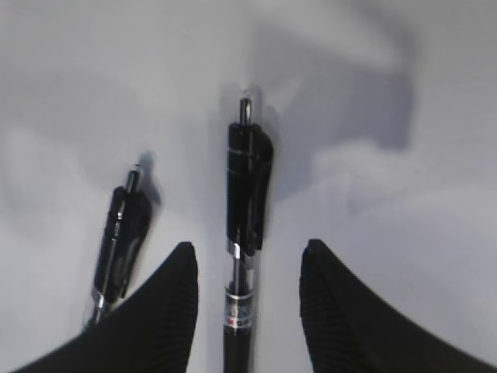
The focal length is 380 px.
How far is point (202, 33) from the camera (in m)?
0.128
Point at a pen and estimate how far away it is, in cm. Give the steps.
Location: (130, 210)
Endpoints: (101, 244), (137, 253)
Size in the image = sqrt((137 - 101)^2 + (253 - 244)^2) = 37 px
Physical size: about 1.4 cm
Depth = focal length * physical size / size in the image = 380 * 1.4 / 37 = 14.4 cm
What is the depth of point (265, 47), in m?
0.128
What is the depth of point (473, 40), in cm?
12.1
